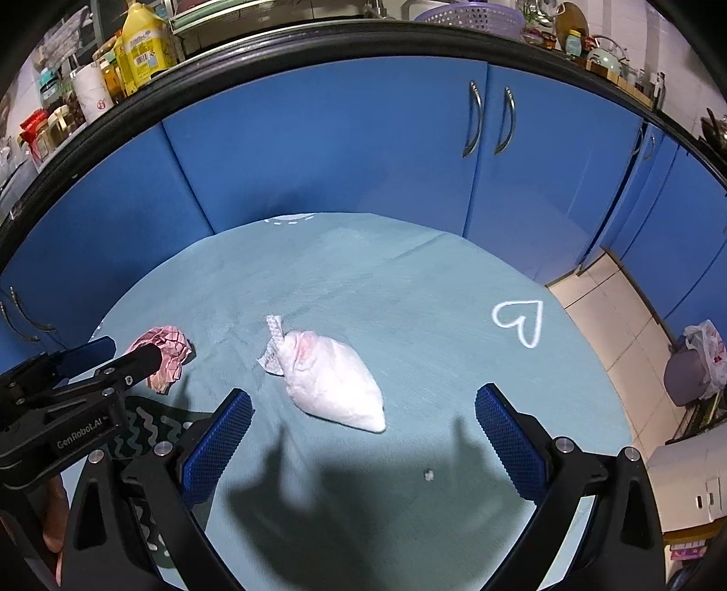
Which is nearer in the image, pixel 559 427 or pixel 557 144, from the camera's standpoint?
pixel 559 427

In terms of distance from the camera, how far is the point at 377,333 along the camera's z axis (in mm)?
189

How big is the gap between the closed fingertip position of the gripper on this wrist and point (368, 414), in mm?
26

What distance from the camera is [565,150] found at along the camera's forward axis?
1.218ft

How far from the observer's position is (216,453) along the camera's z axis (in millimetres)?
75

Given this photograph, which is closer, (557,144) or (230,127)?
(230,127)

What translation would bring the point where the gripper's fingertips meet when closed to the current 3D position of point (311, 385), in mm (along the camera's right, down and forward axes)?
(-29, 5, 17)

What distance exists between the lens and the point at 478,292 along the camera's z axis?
0.202 meters

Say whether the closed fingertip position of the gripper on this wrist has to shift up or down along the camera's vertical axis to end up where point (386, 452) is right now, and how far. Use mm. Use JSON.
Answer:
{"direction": "down", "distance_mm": 46}

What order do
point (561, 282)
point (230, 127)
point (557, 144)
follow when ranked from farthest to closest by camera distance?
point (561, 282) → point (557, 144) → point (230, 127)

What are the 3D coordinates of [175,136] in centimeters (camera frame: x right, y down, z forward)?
(-17.5, -16.2, 17.9)

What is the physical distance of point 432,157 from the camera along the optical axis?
0.317 metres

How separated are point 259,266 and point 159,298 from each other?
11.8 cm

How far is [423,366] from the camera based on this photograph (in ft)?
0.568

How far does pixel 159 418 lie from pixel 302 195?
269 mm

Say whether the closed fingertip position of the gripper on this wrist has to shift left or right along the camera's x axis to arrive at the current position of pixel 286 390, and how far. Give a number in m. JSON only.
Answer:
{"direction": "left", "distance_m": 0.051}

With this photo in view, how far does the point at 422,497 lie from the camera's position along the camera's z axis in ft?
0.421

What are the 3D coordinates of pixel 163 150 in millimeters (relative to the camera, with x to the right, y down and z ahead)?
(-191, -152, 184)

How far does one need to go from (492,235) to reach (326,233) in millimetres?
394

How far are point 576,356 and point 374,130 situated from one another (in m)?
0.292

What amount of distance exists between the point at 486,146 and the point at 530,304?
26.9 cm

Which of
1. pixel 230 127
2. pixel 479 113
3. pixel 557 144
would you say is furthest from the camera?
pixel 557 144

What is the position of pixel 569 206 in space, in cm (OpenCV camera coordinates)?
(52.1, -26.0, 52.9)

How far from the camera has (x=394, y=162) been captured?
1.000 feet

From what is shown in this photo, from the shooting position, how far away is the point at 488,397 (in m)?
0.097

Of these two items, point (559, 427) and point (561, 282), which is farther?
point (561, 282)

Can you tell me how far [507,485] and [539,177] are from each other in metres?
0.520
